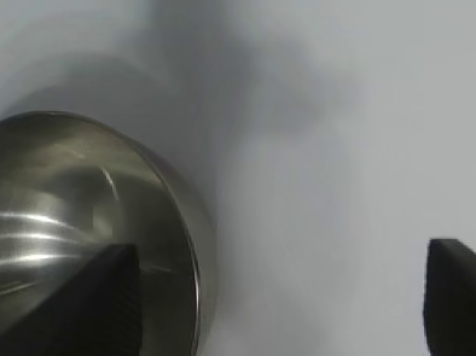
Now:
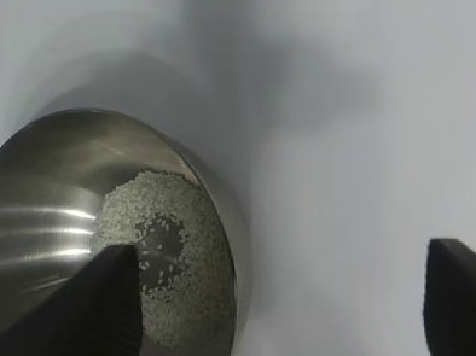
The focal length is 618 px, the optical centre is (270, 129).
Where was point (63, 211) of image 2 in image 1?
[24, 216]
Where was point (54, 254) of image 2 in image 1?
[16, 259]
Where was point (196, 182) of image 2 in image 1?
[159, 185]
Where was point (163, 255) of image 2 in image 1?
hidden
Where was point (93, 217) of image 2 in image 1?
[55, 222]
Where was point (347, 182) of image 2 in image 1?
[311, 184]
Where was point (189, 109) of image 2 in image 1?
[153, 111]
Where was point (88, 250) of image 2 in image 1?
[52, 255]
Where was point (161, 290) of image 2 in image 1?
hidden
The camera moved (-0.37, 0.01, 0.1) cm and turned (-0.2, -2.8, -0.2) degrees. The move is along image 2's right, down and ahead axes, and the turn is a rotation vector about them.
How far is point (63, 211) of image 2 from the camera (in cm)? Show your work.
Match in image 1: (24, 216)
Lens distortion: small
Corrected for the turn = (24, 216) rotated by (0.2, 2.8, 0.2) degrees = (58, 211)
Disparity in x = 58 − 63 = -5 px, too small to triangulate
Estimated depth ≈ 46.4 cm
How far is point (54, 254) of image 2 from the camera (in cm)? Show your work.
Match in image 1: (16, 259)
Lens distortion: small
Corrected for the turn = (16, 259) rotated by (0.2, 2.8, 0.2) degrees = (50, 254)
Disparity in x = 50 − 54 = -4 px, too small to triangulate
Estimated depth ≈ 46.4 cm
